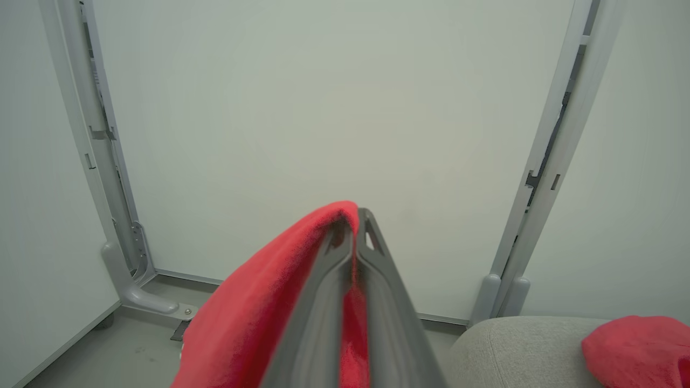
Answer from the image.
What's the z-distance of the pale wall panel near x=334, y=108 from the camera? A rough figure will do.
55 cm.
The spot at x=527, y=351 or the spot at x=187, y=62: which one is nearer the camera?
The spot at x=527, y=351.
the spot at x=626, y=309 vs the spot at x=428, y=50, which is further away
The spot at x=626, y=309.
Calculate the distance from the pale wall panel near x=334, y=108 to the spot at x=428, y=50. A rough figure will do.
21 cm.
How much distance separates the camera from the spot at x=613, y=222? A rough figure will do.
54 cm.
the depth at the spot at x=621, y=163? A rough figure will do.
50 cm.
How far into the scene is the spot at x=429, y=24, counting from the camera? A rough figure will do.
46 cm.
